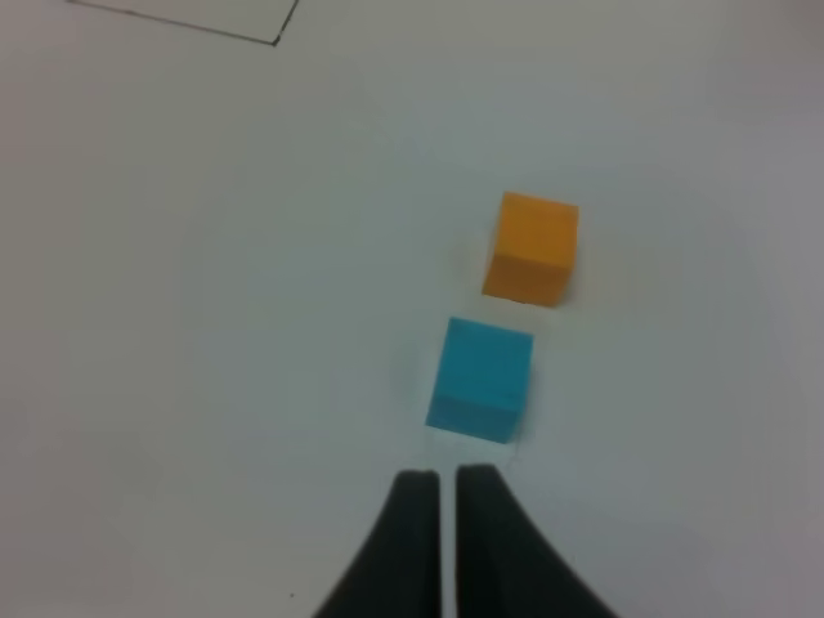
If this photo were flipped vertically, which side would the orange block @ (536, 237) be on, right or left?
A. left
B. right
B
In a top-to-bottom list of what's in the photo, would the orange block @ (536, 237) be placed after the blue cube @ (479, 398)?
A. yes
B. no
B
